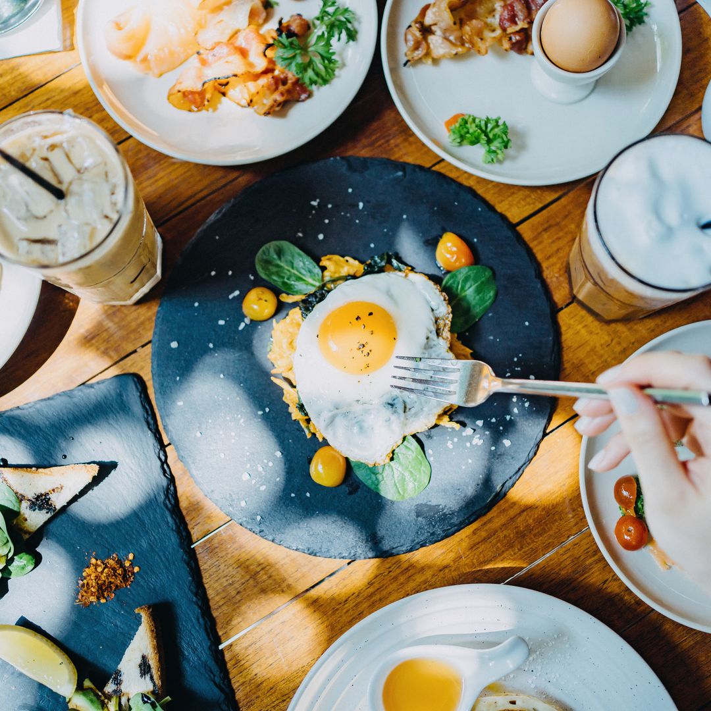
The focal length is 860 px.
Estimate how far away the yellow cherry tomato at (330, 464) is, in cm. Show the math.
Opposite edges: (328, 445), (328, 487)
Physical size ≈ 2.6 cm
Size in the image = 487 - 445 = 42 px
Distance from the camera = focal length × physical size / size in the image = 860 × 2.6 / 42 = 53.2 cm
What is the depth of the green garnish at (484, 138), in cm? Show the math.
Opposite edges: (449, 139), (511, 139)
Physical size ≈ 3.9 cm
Size in the image = 511 - 449 = 62 px
Distance from the camera = focal length × physical size / size in the image = 860 × 3.9 / 62 = 54.1 cm
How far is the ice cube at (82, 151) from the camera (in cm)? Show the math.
Opposite edges: (73, 135), (93, 168)
Physical size ≈ 2.2 cm
Size in the image = √((93 - 73)² + (168 - 135)²) = 39 px
Distance from the camera = focal length × physical size / size in the image = 860 × 2.2 / 39 = 48.5 cm
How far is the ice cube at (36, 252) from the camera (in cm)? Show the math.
Opposite edges: (19, 252), (59, 252)
Physical size ≈ 2.2 cm
Size in the image = 59 - 19 = 40 px
Distance from the camera = focal length × physical size / size in the image = 860 × 2.2 / 40 = 47.3 cm
